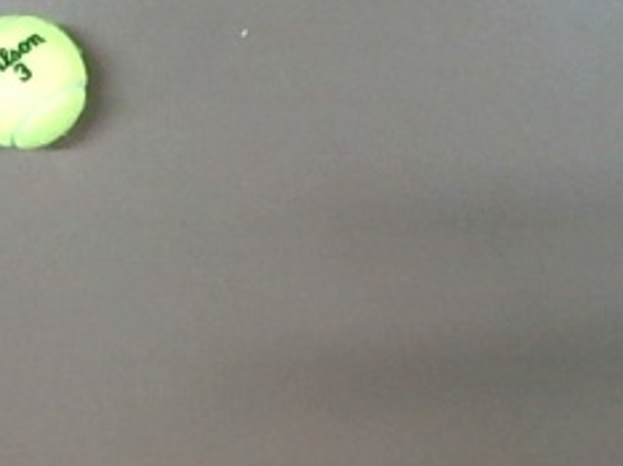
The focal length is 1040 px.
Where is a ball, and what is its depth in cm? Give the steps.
Pixel: (19, 81)
Edge pixels: (19, 17), (19, 147)
Apparent size = 147 - 17 = 130 px
True size ≈ 6.5 cm
Depth = focal length · true size / apparent size = 1040 · 6.5 / 130 = 52.0 cm
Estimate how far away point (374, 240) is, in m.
0.588
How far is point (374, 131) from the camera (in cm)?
57.7
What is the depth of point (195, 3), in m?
0.565
